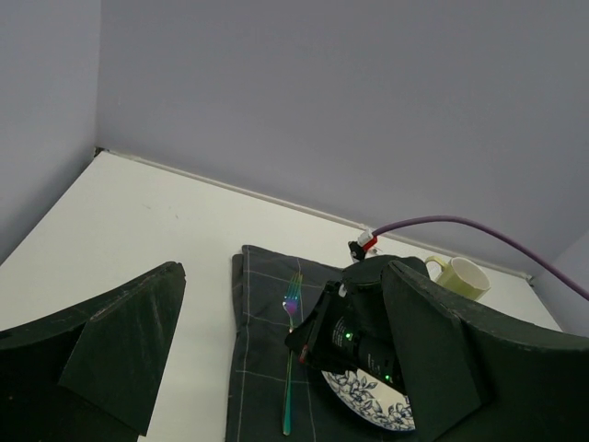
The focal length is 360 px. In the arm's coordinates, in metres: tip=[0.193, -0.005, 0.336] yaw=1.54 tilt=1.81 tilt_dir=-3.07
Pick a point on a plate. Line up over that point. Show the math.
Plate: pixel (375, 401)
Going straight down, the gripper lands: below the image
Error right in the image ≈ 0.245 m
Error up in the image ≈ 0.151 m
Image right, in the arm's axes = (cos(yaw), sin(yaw)) = (cos(1.54), sin(1.54)) = (0.031, 1.000)
Image up, in the arm's axes = (-sin(yaw), cos(yaw)) = (-1.000, 0.031)
Move = error right × image right + error up × image up = 0.245 × (0.031, 1.000) + 0.151 × (-1.000, 0.031) = (-0.143, 0.250) m
Goal = tip + move = (0.193, -0.005) + (-0.143, 0.250) = (0.050, 0.245) m
Length of the move = √((-0.143)² + 0.250²) = 0.288 m
Lined up to begin with (within 0.02 m)? 0.288 ≥ 0.02, so no
